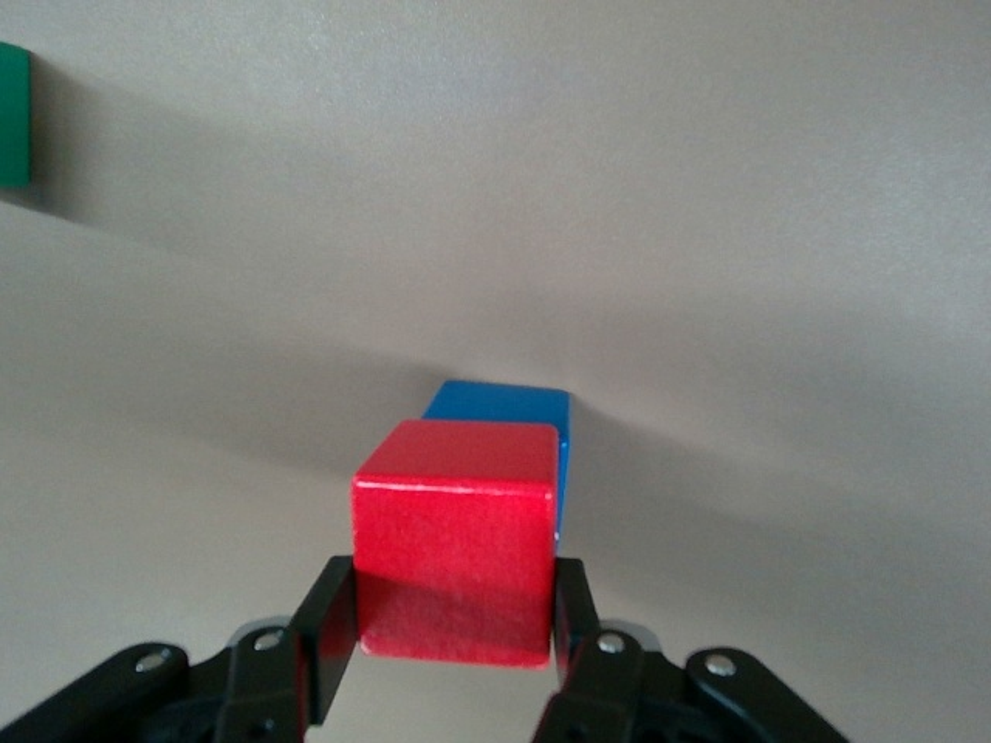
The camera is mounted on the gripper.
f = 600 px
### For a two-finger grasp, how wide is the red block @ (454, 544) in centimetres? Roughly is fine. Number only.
5

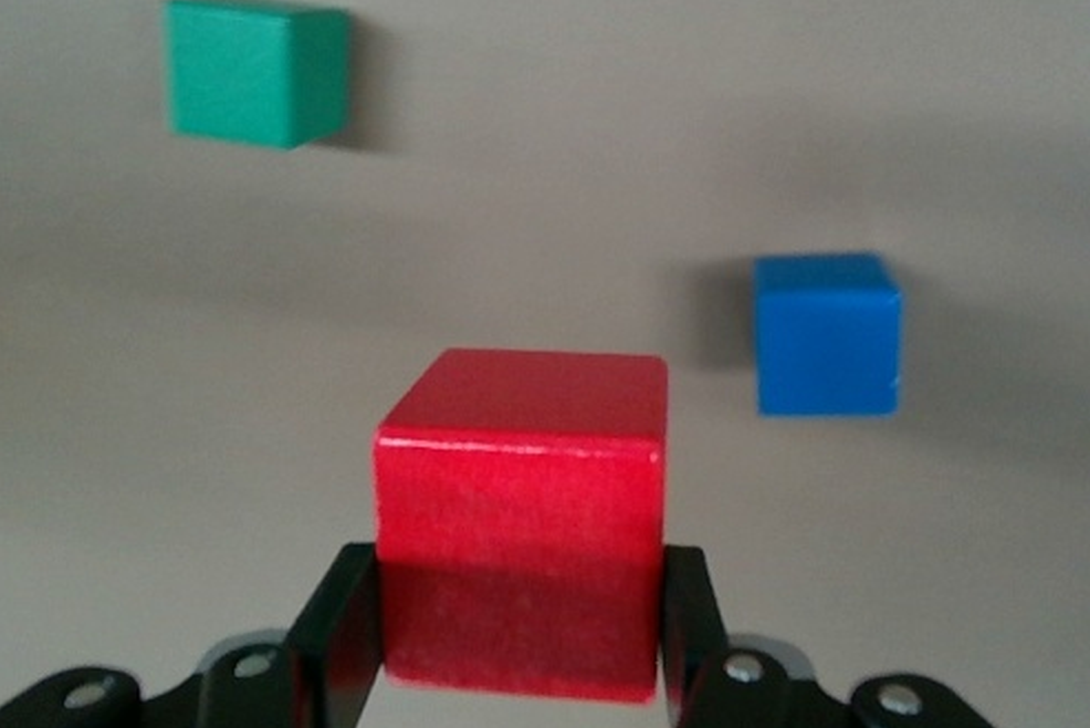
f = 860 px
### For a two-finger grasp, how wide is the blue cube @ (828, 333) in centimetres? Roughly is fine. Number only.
5

